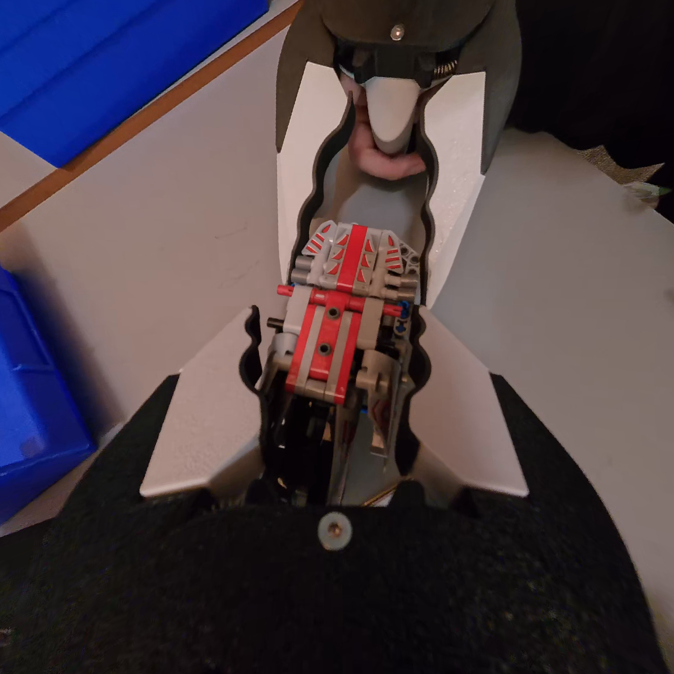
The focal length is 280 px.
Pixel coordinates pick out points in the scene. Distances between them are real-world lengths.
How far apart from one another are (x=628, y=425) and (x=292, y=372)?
21.6 cm

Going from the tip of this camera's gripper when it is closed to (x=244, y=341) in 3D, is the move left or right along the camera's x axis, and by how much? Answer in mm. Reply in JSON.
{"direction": "left", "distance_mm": 34}

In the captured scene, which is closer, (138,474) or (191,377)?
(138,474)

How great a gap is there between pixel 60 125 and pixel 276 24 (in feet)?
0.740

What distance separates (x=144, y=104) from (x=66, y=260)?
0.173m

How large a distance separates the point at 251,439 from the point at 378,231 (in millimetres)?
121

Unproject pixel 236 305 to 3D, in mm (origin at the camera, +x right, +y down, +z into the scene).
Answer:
(-80, -25, 224)

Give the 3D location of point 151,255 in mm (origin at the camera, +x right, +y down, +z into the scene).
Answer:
(-159, -70, 242)

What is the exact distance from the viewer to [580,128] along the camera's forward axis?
21.8cm

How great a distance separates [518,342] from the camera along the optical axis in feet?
0.644

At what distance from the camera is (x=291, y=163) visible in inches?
5.44

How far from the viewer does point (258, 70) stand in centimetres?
27.3

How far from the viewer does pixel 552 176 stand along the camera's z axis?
219 millimetres

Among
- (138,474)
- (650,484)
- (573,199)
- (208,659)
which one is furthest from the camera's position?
(573,199)

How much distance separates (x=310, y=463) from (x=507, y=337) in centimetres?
16.1

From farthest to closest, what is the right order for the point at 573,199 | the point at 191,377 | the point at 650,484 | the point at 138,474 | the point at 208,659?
1. the point at 573,199
2. the point at 650,484
3. the point at 191,377
4. the point at 138,474
5. the point at 208,659

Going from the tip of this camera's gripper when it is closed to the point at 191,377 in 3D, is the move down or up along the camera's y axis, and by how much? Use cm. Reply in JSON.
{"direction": "down", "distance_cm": 2.7}

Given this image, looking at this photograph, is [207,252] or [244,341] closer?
[244,341]

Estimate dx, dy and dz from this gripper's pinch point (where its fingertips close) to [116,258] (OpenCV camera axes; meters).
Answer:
(-0.191, -0.054, 0.092)

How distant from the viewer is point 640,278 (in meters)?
0.196

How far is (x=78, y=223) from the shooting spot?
25.7 cm

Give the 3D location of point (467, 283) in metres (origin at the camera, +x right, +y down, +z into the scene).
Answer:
(0.096, -0.040, 0.209)

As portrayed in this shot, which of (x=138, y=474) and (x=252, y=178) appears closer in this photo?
(x=138, y=474)

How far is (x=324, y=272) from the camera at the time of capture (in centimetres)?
14.1

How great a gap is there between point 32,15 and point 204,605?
35.7cm

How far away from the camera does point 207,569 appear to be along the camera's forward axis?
0.045 m

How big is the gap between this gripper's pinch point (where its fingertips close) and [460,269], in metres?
0.115
